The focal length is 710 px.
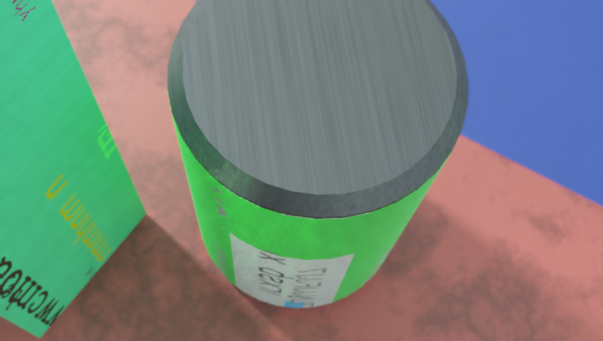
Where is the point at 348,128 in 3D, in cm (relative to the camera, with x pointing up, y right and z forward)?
(1.0, 1.1, 16.5)

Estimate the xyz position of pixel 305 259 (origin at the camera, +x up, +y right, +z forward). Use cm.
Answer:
(-2.4, 0.1, 19.3)

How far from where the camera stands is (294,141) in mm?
163

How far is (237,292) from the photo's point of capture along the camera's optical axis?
0.260 metres

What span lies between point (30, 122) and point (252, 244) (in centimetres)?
6.5

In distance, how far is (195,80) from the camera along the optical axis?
0.167m

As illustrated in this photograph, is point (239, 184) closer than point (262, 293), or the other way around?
point (239, 184)

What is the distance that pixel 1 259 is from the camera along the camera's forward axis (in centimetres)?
19.1

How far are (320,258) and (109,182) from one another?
0.243ft

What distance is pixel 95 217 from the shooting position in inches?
9.01

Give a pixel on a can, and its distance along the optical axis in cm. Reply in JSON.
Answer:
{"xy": [312, 134], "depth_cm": 16.4}

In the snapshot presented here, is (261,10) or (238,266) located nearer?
(261,10)

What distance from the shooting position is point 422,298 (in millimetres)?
263

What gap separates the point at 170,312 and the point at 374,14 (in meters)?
0.136

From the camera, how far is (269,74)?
16.9cm

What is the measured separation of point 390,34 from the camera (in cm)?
17.5

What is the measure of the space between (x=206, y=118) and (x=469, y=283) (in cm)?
14.3
